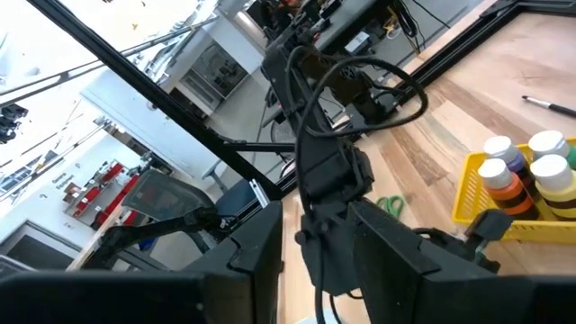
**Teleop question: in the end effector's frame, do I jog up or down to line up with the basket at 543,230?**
down

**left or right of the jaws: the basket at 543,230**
right

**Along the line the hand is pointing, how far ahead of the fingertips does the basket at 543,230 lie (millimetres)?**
157

